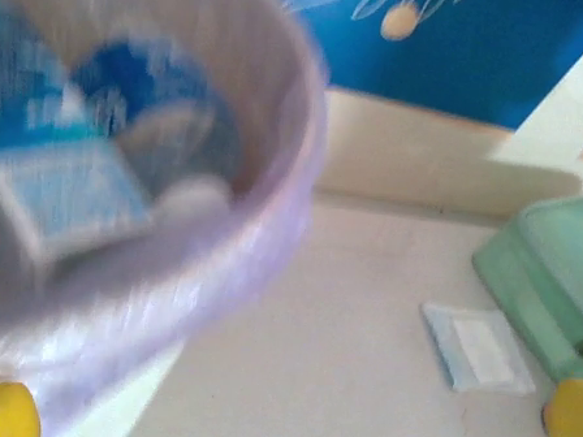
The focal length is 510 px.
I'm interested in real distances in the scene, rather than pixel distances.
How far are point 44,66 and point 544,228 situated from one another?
571mm

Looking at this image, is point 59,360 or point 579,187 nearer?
point 59,360

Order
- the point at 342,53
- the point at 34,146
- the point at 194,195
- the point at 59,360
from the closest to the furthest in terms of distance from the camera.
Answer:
the point at 59,360 < the point at 34,146 < the point at 194,195 < the point at 342,53

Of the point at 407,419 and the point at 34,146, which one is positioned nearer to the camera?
the point at 34,146

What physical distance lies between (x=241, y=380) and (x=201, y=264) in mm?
331

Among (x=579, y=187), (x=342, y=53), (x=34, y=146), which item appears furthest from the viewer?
(x=579, y=187)

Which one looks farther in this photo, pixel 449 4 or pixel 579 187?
pixel 579 187

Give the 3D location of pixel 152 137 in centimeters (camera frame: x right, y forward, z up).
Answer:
(-4.7, 17.4, 2.8)

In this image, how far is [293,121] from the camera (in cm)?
17.4

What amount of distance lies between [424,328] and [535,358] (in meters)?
0.141

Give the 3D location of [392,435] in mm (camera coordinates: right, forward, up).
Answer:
(87, 444, -188)

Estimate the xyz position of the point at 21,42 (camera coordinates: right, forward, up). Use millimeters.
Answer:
(-82, 153, 54)

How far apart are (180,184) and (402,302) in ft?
1.399

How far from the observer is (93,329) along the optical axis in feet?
0.333

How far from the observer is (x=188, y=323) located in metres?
0.124

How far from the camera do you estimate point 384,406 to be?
46.1cm

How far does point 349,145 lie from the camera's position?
0.605 m

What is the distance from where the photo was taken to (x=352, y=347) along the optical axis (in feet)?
1.606

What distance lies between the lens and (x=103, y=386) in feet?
0.386

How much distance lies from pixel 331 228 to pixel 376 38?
0.211 metres

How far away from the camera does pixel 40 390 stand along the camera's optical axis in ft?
0.335

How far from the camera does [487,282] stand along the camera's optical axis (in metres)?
0.621

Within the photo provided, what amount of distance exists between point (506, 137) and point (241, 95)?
20.07 inches
